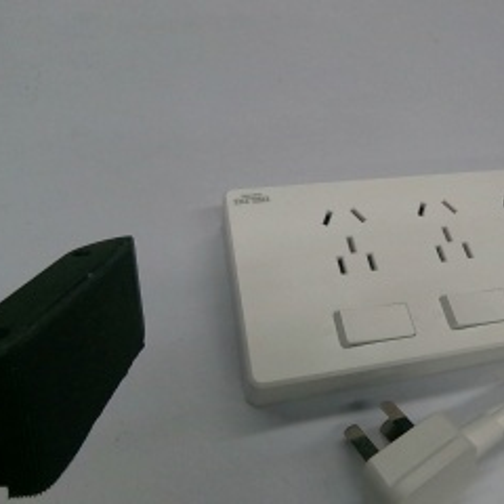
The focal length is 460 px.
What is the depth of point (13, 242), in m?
0.193
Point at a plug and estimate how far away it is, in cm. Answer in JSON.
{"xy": [418, 471], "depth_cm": 13.6}
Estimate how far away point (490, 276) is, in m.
0.190
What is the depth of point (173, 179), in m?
0.223
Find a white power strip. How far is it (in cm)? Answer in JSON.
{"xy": [393, 267], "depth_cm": 18.5}
